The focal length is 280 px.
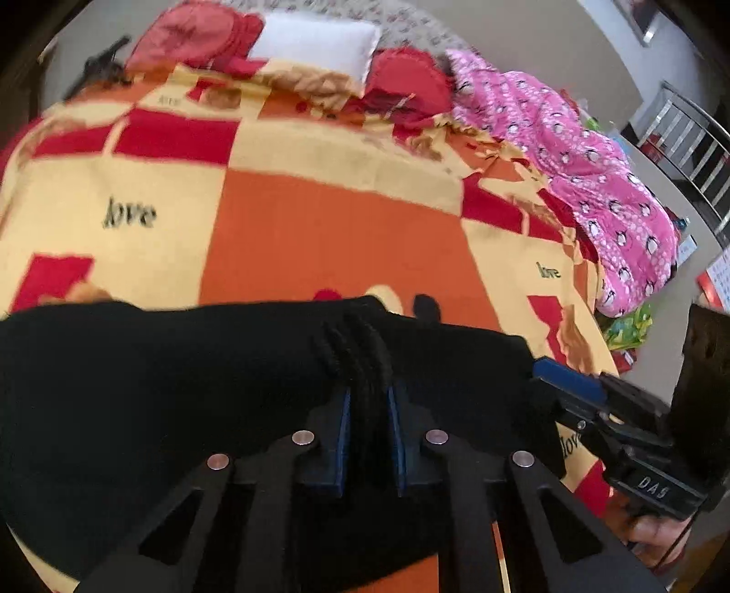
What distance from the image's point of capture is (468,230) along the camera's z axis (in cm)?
31.8

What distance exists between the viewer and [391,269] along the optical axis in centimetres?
23.9

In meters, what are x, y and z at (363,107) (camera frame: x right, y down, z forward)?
(-0.008, -0.559, 0.630)

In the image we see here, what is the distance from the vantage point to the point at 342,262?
223 millimetres

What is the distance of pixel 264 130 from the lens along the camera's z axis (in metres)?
0.219

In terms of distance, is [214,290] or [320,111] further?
[320,111]

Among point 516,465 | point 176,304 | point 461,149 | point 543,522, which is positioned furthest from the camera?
point 461,149

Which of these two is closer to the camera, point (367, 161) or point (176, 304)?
point (176, 304)

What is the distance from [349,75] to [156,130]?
2.008 ft

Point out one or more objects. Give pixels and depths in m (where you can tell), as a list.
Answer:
- black pants (159,387)
- white pillow (319,41)
- pink penguin-print quilt (592,182): 0.689 m

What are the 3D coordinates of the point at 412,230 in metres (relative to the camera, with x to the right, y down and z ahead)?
(0.045, -0.082, 0.273)

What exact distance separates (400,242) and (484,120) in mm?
949

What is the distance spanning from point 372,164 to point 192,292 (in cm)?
21.2

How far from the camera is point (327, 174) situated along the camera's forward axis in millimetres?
250

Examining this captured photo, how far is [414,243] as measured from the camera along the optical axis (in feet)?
0.874

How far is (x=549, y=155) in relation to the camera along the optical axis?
0.824 m

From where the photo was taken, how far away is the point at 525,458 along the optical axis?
6.4cm

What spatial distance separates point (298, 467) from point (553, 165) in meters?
1.223
